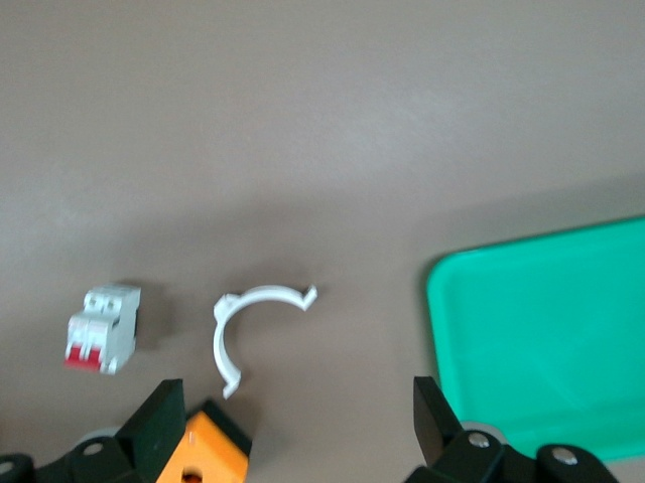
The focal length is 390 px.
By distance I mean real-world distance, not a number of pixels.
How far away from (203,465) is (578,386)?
0.419 metres

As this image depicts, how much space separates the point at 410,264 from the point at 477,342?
0.118m

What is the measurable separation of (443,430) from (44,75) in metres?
0.459

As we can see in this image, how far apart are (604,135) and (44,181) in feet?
1.876

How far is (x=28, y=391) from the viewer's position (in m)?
0.436

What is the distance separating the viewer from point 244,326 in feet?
1.395

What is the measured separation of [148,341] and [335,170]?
0.276m

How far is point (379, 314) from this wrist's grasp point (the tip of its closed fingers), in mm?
271

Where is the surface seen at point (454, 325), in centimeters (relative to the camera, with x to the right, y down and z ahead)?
(14.1, 9.1, 42.6)

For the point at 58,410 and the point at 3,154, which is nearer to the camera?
the point at 3,154

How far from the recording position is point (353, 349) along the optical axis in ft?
1.418

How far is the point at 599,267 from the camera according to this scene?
16.37 inches

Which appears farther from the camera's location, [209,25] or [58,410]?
[58,410]

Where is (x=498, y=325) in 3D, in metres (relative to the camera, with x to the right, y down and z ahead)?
(0.191, 0.091, 0.427)

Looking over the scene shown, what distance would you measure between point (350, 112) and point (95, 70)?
0.251 m

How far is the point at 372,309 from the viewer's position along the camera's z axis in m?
0.424

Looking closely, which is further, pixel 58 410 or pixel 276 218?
pixel 58 410

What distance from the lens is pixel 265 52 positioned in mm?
375

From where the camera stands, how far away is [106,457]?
100mm

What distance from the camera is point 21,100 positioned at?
37.9 cm

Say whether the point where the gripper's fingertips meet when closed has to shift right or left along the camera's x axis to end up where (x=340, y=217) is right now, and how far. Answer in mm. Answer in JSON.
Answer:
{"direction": "right", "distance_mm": 27}

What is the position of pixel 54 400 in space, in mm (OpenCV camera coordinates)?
(-307, 180, 439)

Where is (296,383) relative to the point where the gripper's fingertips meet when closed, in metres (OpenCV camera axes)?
(-0.021, 0.099, 0.275)

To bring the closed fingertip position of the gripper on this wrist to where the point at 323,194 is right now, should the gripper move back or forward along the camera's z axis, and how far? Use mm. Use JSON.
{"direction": "forward", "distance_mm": 237}

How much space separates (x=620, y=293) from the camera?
16.60 inches
